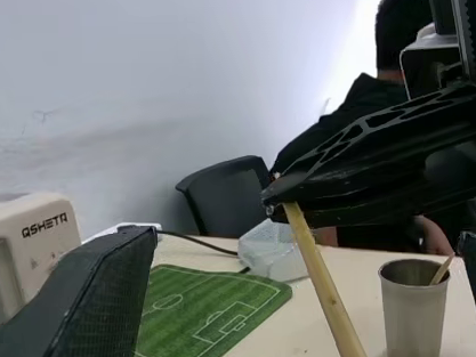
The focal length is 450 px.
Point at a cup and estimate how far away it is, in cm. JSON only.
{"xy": [413, 311], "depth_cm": 37.7}
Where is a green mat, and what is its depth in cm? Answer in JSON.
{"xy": [210, 318], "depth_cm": 50.7}
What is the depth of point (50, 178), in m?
0.75
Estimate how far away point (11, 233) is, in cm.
24.2
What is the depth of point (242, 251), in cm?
68.0
